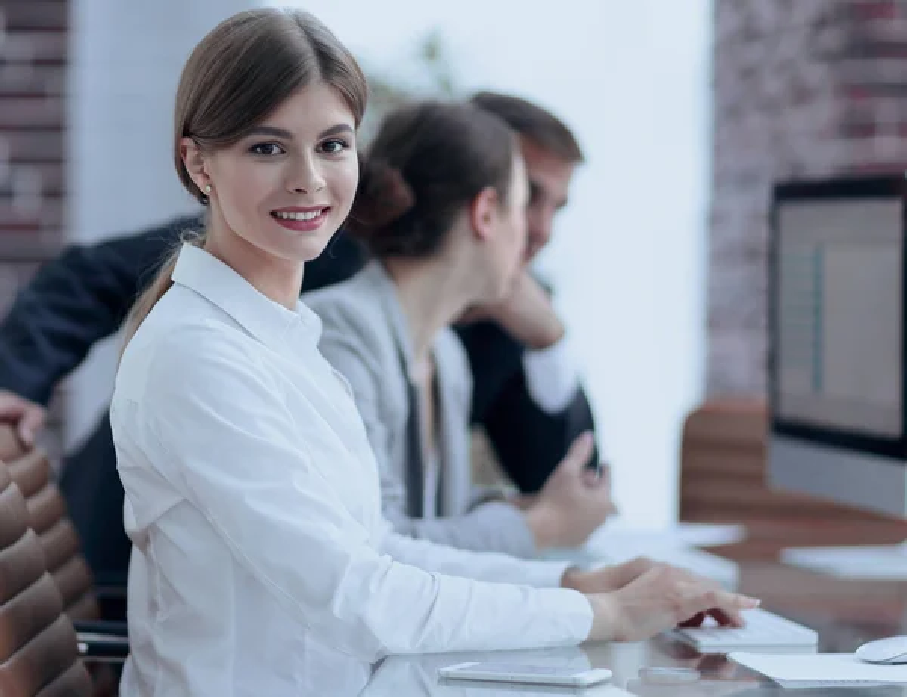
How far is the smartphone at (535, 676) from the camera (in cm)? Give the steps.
Edges: (439, 670), (609, 679)
Actual size across the view ≈ 15.0 cm
Apparent size = sqrt((609 - 439)^2 + (679 - 670)^2) = 170 px
Focal length ≈ 2440 px
Distance = focal length * actual size / apparent size = 2440 * 15.0 / 170 = 215.3 cm
